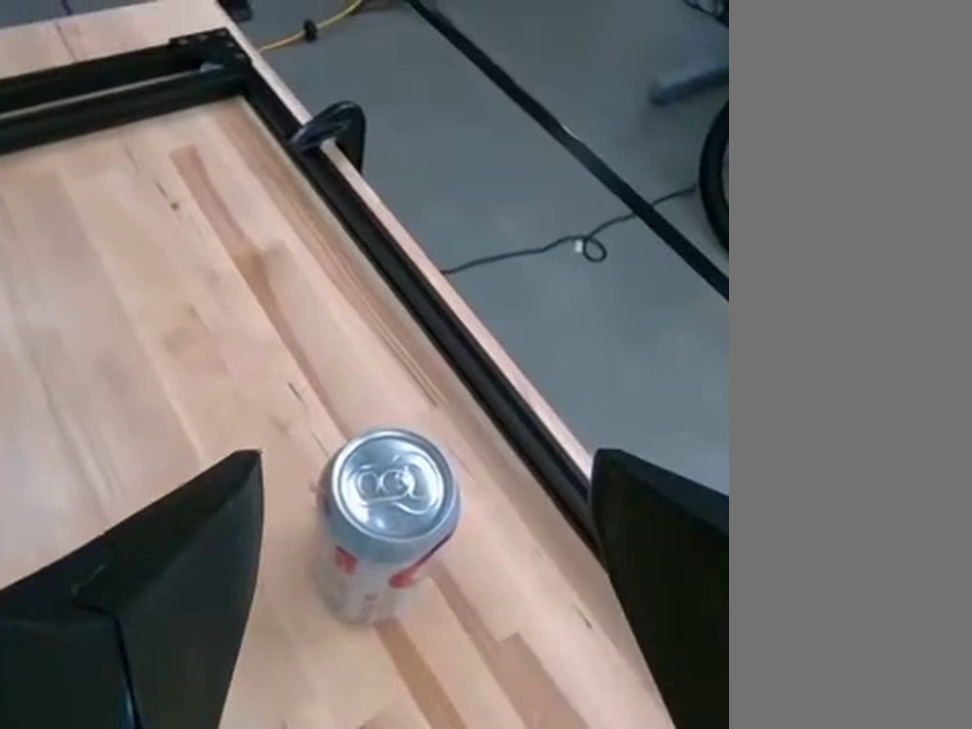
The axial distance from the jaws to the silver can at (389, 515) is 14.2 centimeters.
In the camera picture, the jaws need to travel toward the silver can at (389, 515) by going down.
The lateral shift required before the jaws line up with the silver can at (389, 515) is 0.5 centimeters to the left.
